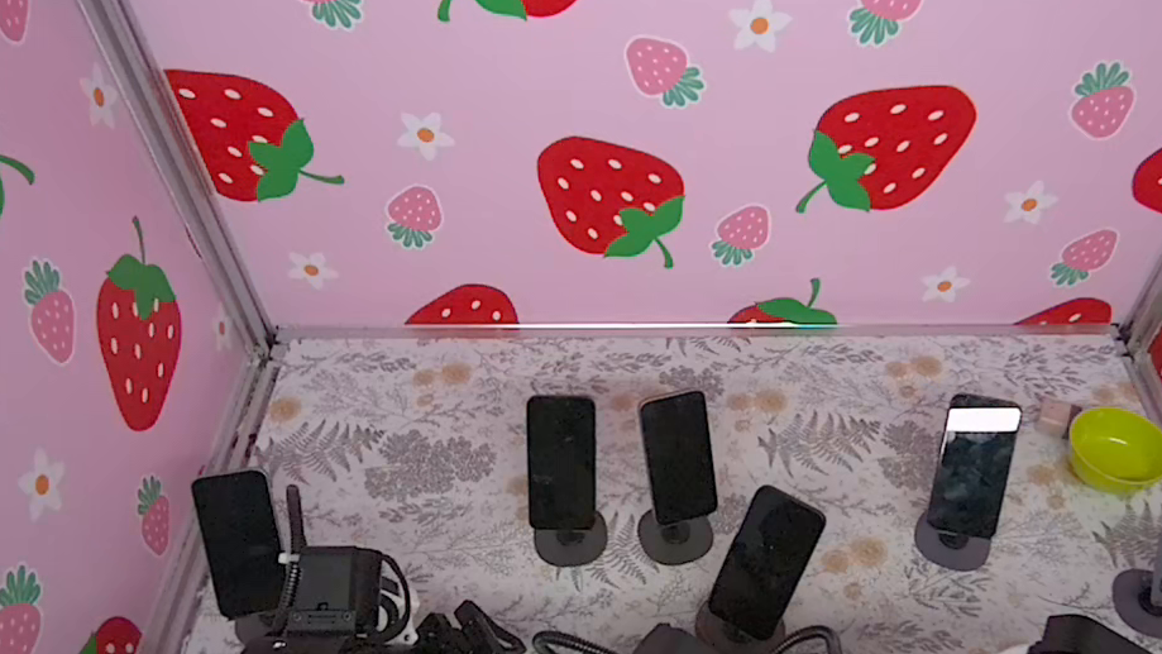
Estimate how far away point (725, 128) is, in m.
1.046
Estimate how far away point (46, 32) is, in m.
0.814
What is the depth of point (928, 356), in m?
1.214
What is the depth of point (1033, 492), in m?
1.078
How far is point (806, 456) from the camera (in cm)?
111.2
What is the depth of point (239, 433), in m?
1.181
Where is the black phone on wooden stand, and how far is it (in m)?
(758, 576), 1.016 m
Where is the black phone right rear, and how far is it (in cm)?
(978, 442), 95.9 cm
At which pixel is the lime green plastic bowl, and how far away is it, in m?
(1117, 449), 1.104 m
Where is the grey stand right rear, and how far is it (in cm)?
(955, 552), 102.2 cm
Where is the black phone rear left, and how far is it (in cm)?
(563, 449), 95.2 cm
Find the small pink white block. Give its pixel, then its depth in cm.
(1053, 414), 112.0 cm
